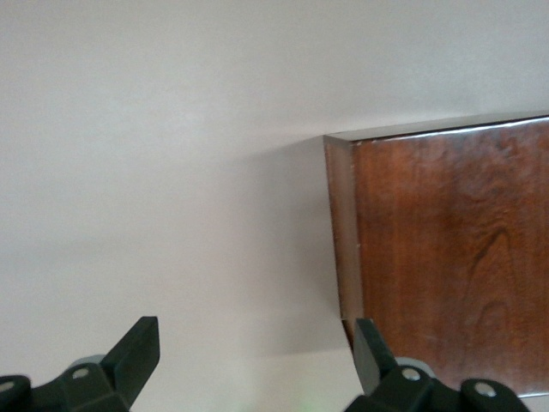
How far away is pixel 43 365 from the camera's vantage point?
0.652 m

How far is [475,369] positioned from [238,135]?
463 mm

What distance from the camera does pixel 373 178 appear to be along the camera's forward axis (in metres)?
0.349

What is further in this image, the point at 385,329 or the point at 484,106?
the point at 484,106

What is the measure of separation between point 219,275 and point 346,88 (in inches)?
15.23

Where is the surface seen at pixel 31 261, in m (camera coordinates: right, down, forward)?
(-0.447, 0.094, 0.599)

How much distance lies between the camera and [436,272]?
1.227ft

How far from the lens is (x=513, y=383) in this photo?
0.409 meters

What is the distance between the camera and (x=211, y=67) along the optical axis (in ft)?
1.706

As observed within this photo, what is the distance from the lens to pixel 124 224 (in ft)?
1.909

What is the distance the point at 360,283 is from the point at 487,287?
0.145 metres

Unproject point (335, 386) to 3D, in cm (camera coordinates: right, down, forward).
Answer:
(11.8, 35.5, 66.4)

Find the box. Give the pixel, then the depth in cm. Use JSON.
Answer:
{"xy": [446, 257], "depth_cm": 37.0}

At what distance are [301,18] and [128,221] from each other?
43.8 cm

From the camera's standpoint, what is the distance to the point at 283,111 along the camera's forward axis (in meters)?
0.536

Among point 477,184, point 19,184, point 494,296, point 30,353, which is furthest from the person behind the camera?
point 30,353

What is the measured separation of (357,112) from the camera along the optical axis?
0.536 m

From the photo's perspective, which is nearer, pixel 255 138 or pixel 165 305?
pixel 255 138
